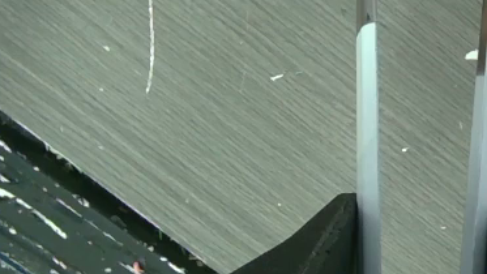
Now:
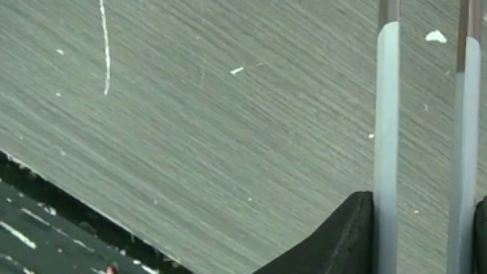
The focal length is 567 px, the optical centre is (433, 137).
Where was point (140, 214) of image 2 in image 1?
[171, 212]
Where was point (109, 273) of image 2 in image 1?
[135, 268]
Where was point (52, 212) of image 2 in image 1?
[86, 204]
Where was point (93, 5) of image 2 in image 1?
[142, 5]
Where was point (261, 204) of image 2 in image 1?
[291, 210]
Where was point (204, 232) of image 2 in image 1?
[232, 234]
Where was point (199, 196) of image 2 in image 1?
[230, 198]
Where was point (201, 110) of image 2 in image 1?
[239, 113]
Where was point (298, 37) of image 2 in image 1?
[339, 48]
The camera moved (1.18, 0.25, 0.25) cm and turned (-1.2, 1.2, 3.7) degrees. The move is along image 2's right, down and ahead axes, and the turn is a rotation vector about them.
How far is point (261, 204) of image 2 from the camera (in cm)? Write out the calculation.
Match in image 1: (291, 210)
Lens distortion: small
Without the rotation = (291, 210) rotated by (1.2, -1.2, -3.7) degrees = (283, 208)
Disparity in x = 283 - 261 = 22 px
Pixels from centre = 283 - 433 = -150 px
Depth = (focal length * move right - pixels from centre * move ahead) / disparity = (567 * 1.18 - (-150) * 0.25) / 22 = (669.06 - (-37.5)) / 22 = 706.56 / 22 = 32.1 cm
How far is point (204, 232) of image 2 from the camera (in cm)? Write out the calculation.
Match in image 1: (232, 234)
Lens distortion: small
Without the rotation = (232, 234) rotated by (1.2, -1.2, -3.7) degrees = (226, 236)
Disparity in x = 226 - 204 = 22 px
Pixels from centre = 226 - 433 = -207 px
Depth = (focal length * move right - pixels from centre * move ahead) / disparity = (567 * 1.18 - (-207) * 0.25) / 22 = (669.06 - (-51.75)) / 22 = 720.81 / 22 = 32.8 cm
